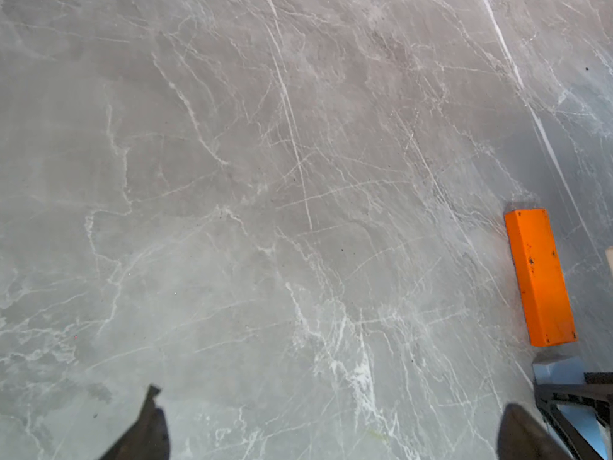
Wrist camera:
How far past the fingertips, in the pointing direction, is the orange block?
192 mm.
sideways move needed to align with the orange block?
Right by 141 mm.
